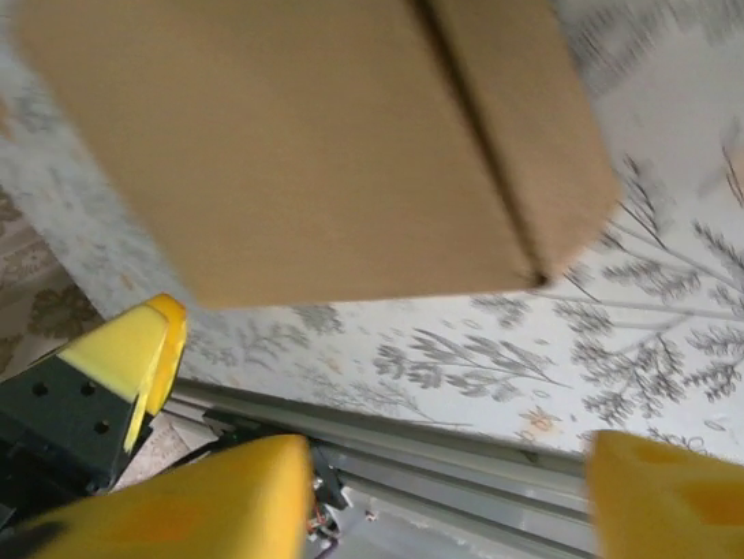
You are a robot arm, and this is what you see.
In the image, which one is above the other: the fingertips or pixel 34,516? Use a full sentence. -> In the image, the fingertips are above pixel 34,516.
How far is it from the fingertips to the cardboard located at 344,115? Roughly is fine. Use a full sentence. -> Measured from the fingertips, the cardboard located at 344,115 is 8 cm away.
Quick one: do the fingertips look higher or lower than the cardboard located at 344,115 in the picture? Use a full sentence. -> The fingertips are lower in the picture.
